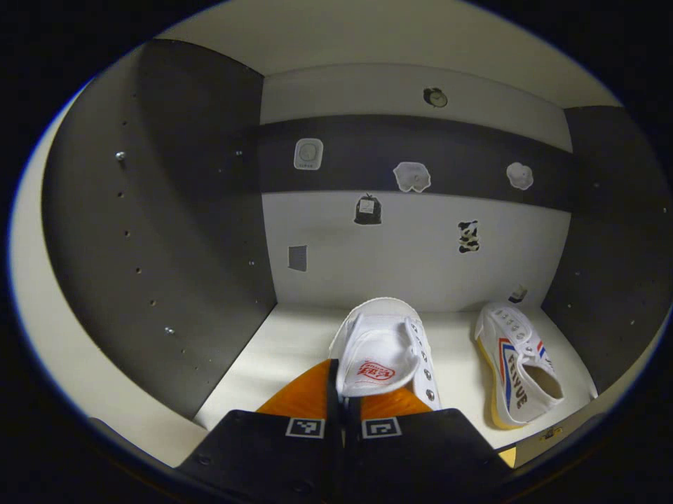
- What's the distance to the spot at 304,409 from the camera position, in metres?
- 0.073 metres
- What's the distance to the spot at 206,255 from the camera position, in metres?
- 0.192 metres
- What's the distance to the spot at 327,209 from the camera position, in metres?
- 0.275 metres
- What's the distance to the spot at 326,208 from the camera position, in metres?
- 0.275 metres
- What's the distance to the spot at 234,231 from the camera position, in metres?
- 0.239 metres
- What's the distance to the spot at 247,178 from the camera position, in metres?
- 0.251 metres
